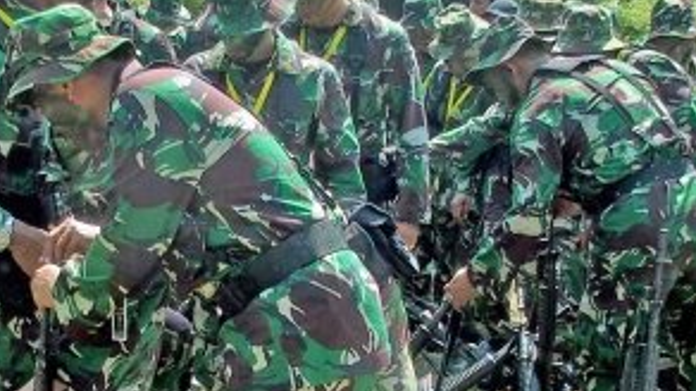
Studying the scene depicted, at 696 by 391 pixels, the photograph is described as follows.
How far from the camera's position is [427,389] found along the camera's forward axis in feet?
24.8

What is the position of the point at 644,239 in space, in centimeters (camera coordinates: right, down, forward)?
(115, 17, 545)

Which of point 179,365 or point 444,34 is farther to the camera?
point 444,34

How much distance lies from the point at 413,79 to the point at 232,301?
3746mm

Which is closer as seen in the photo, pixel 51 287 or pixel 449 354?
pixel 51 287

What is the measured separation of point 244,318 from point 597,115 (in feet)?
7.37

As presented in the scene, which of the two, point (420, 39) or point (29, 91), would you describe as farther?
point (420, 39)

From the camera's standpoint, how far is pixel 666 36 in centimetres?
820

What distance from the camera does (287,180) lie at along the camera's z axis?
3681 mm

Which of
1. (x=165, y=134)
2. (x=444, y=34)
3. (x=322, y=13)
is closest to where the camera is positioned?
(x=165, y=134)

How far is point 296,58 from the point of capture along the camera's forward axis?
5.94 m

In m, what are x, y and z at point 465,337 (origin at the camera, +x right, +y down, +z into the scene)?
(0.70, 0.85, 8.30)

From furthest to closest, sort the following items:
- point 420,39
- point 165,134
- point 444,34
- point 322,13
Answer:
1. point 420,39
2. point 444,34
3. point 322,13
4. point 165,134

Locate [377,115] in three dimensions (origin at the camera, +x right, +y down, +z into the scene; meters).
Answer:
(0.15, -0.42, 7.39)

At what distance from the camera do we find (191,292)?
3804mm

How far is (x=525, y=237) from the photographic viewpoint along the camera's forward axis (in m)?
5.27

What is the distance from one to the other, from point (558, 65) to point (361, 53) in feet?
6.43

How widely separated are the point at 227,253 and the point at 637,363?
1996 millimetres

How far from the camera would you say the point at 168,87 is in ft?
11.7

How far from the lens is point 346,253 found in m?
3.75

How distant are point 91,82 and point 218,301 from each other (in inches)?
26.3

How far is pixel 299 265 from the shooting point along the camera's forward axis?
3638 mm

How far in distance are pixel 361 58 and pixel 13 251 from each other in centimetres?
323
